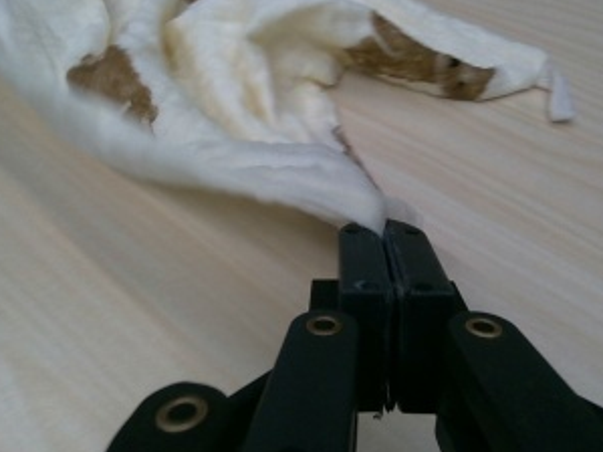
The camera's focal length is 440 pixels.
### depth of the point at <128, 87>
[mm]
The camera is 165 mm from the point at <128, 87>.

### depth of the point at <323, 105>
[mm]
The camera is 193 mm from the point at <323, 105>.

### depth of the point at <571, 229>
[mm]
The camera is 161 mm from the point at <571, 229>.

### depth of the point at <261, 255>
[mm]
The camera is 162 mm from the point at <261, 255>.

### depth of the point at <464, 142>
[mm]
The camera is 185 mm from the point at <464, 142>.

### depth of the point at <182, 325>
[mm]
The camera is 149 mm from the point at <182, 325>.

